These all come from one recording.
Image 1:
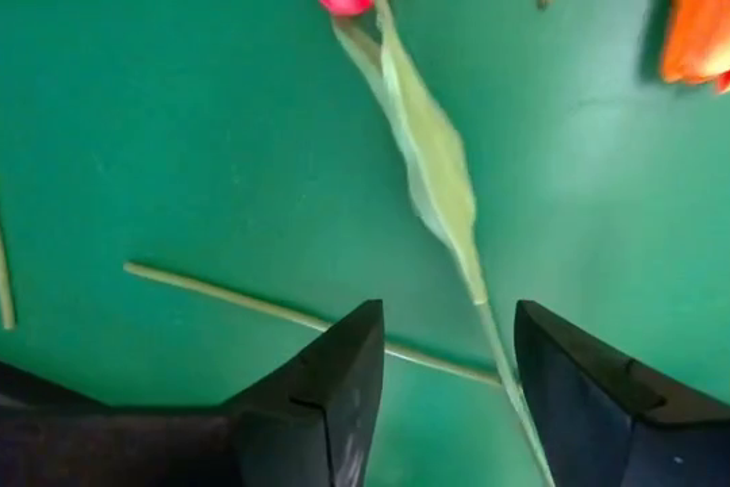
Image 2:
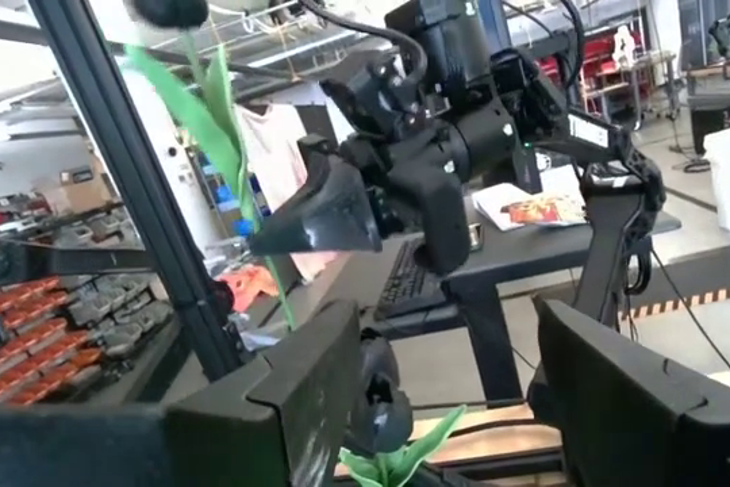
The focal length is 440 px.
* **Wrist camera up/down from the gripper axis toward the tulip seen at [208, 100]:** Up.
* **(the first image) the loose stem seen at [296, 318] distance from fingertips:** 11.9 centimeters.
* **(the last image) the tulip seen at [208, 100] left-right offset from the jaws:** 10.7 centimeters to the left.
